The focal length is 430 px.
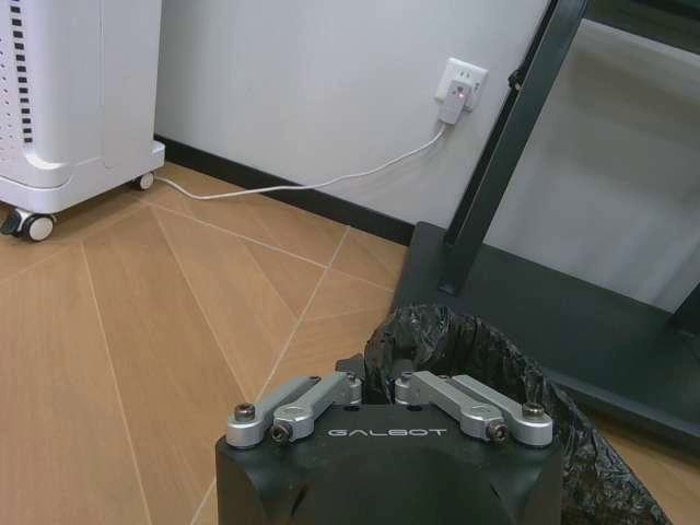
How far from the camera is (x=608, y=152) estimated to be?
919mm

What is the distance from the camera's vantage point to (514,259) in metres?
1.00

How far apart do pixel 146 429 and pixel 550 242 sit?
36.64 inches

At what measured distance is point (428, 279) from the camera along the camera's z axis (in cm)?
80.0

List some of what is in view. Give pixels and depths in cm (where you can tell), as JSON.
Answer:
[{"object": "white cable", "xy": [329, 179]}, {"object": "trash bin", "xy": [480, 356], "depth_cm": 27.5}, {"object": "wall socket", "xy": [459, 90], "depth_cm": 89.4}]

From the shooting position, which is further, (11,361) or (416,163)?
(416,163)

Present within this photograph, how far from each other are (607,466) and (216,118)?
1.06 metres

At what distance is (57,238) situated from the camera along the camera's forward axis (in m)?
0.73

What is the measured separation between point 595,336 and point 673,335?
234mm

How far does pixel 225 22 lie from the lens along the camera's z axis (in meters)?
0.95

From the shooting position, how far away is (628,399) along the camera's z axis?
0.66 metres

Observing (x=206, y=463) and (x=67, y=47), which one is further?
(x=67, y=47)

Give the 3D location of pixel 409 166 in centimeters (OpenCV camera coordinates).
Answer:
(13.6, -24.0, 101.7)

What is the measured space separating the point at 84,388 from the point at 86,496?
138mm

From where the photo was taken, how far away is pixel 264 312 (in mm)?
727

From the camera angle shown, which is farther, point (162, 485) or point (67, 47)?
point (67, 47)

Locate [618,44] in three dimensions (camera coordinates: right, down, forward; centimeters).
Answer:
(51.7, -43.6, 82.9)

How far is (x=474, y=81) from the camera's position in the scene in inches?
35.35
